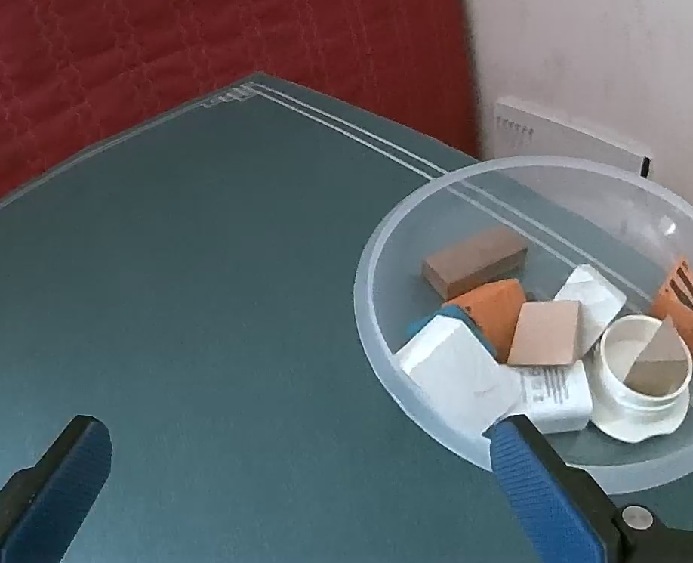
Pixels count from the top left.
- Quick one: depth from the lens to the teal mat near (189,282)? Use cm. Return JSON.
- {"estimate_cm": 29.7}
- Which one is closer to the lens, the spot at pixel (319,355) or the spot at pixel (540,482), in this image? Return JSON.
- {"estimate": "spot at pixel (540,482)"}
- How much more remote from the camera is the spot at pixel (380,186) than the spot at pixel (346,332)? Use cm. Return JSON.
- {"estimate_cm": 9.8}
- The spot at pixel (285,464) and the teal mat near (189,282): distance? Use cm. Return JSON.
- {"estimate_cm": 15.4}
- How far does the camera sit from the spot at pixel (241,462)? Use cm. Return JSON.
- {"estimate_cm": 19.4}
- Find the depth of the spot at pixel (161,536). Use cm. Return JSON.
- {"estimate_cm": 16.9}
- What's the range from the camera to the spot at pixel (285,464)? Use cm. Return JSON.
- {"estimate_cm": 19.1}
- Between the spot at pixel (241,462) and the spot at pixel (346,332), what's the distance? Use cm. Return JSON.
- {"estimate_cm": 8.7}
